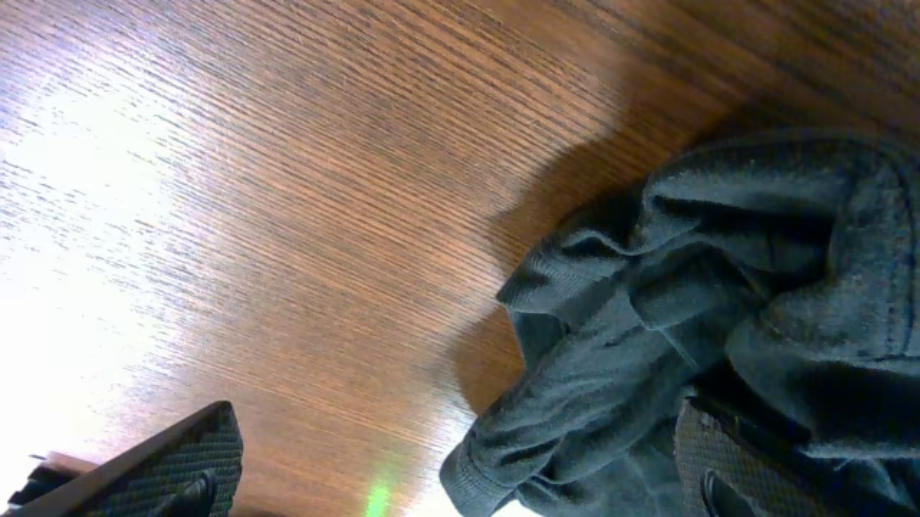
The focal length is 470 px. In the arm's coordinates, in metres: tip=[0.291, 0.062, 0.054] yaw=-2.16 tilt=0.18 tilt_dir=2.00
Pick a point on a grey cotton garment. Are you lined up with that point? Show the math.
Grey cotton garment: pixel (739, 264)
Where the gripper would land: (478, 251)
Error right in the image ≈ 0.065 m
Error up in the image ≈ 0.017 m, after correcting for the viewing angle (in raw pixels, the point is below the landing spot)
Image right, in the arm's axes = (cos(yaw), sin(yaw)) = (cos(-2.16), sin(-2.16)) = (-0.556, -0.831)
Image up, in the arm's axes = (-sin(yaw), cos(yaw)) = (0.831, -0.556)
Move = error right * image right + error up * image up = 0.065 * (-0.556, -0.831) + 0.017 * (0.831, -0.556) = (-0.022, -0.063) m
New position = tip + move = (0.291, 0.062) + (-0.022, -0.063) = (0.269, -0.001) m
Distance to move = sqrt((-0.022)^2 + (-0.063)^2) = 0.067 m
Lined up (within 0.02 m)? 0.067 >= 0.02, so no
